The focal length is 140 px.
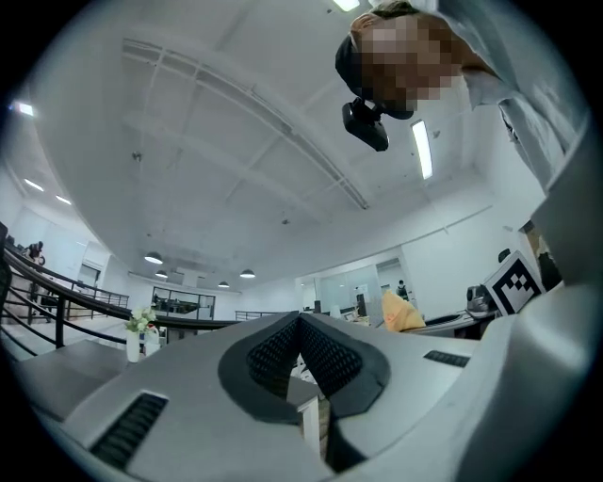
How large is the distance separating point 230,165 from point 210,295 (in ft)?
20.065

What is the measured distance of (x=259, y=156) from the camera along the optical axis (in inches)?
90.83

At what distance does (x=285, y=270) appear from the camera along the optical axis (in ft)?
16.064

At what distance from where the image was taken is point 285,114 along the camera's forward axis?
150.0 centimetres

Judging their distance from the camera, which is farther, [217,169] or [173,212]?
[173,212]

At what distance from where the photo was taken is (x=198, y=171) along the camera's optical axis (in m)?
2.358

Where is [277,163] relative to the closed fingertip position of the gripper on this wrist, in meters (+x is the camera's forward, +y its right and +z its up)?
(2.368, -0.466, 1.518)

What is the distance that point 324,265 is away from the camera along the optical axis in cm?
395.1

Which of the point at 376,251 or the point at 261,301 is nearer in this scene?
the point at 376,251

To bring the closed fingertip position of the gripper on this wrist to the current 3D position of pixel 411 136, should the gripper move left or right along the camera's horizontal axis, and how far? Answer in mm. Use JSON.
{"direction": "right", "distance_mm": 1894}

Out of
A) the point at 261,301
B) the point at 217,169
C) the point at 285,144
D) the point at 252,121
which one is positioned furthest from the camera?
the point at 261,301

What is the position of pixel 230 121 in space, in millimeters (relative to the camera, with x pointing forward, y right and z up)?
(1662, -1090, 1819)

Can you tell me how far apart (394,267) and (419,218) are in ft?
9.457

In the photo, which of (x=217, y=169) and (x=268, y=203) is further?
(x=268, y=203)

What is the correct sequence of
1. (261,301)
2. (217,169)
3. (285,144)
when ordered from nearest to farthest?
(285,144)
(217,169)
(261,301)

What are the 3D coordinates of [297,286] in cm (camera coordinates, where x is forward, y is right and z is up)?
(500.2, -16.0, -168.0)

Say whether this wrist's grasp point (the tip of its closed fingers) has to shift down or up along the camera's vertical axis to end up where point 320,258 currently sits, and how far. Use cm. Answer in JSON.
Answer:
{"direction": "down", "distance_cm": 47.3}

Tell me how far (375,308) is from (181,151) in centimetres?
666.4

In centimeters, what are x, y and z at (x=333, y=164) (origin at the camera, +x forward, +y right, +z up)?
(226.4, 54.4, 132.6)

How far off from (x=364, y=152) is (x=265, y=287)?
5.921m

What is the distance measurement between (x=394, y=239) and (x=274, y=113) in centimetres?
325.0

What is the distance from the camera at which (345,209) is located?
385.9cm

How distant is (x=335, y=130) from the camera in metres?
1.871

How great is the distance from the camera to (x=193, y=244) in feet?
15.117

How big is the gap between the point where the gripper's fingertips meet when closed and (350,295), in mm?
5613

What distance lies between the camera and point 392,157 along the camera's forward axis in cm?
224.2

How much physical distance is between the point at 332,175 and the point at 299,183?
74.3cm
